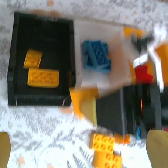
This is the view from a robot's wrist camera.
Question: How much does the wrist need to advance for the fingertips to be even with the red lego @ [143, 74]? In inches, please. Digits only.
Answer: 11.1

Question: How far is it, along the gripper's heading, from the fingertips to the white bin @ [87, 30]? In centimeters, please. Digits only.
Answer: 32.0

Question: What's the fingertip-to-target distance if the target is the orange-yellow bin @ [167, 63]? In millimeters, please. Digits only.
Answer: 384

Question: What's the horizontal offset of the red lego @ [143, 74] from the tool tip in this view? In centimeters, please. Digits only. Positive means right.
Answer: 15.3

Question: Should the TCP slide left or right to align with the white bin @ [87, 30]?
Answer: right

